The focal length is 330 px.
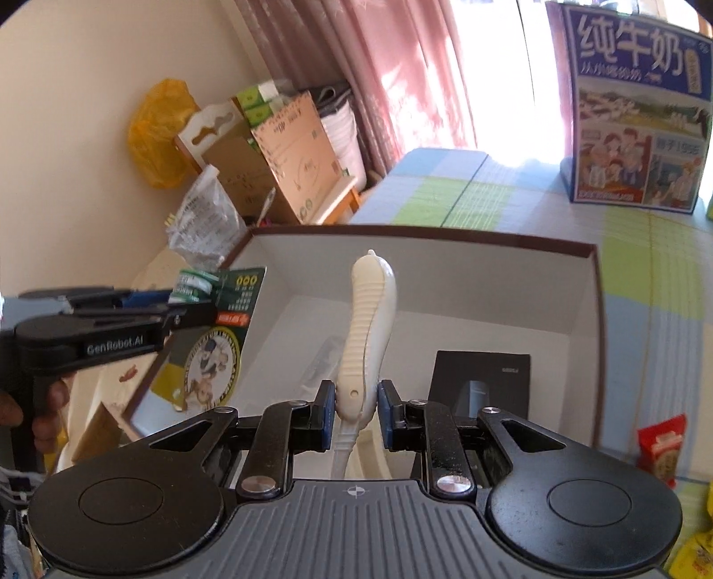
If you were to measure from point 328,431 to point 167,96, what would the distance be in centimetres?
151.4

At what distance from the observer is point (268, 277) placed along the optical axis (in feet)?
1.260

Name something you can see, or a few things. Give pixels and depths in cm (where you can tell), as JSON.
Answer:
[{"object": "white ribbed handle", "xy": [368, 321], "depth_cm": 14.9}, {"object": "black carton", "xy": [484, 383], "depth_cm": 23.4}, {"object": "red snack packet", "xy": [662, 446]}]

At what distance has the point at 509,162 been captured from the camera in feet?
1.550

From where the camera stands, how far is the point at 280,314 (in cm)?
41.2

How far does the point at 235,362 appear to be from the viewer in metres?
0.186

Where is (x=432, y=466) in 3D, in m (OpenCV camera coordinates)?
(0.016, 0.034, 0.063)

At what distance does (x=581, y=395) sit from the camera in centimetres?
17.9

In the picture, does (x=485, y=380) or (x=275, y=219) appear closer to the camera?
(x=485, y=380)

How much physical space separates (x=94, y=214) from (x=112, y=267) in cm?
26.3

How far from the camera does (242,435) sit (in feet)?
0.271

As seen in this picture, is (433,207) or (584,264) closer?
(584,264)

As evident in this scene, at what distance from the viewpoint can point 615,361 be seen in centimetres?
23.9

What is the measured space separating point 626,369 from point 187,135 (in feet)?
4.654

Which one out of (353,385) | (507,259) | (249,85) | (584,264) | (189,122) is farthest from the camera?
(249,85)

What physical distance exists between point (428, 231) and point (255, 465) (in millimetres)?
231

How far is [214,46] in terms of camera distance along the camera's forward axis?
1.246 m

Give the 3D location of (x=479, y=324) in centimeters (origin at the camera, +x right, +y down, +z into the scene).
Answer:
(12.1, 1.8, 31.4)
